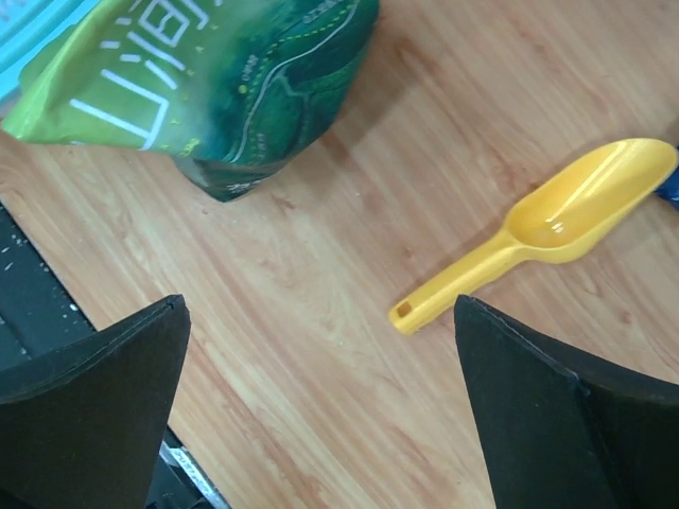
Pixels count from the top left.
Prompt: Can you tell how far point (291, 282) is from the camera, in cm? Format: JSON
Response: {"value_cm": 38.8}

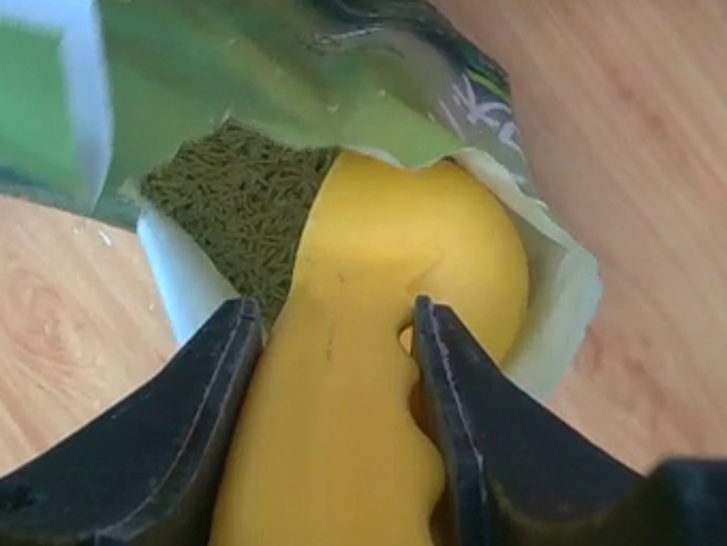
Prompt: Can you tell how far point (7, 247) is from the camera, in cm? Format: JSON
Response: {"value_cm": 42.0}

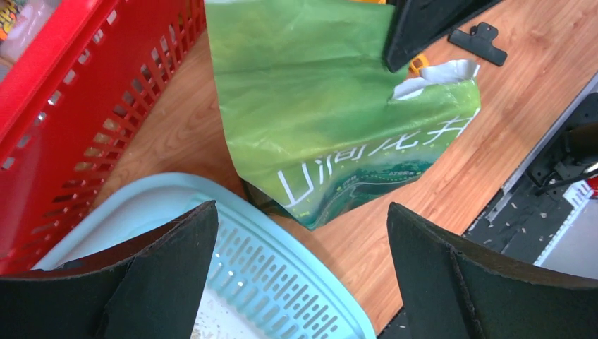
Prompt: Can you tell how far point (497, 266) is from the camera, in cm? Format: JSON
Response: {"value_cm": 7.7}

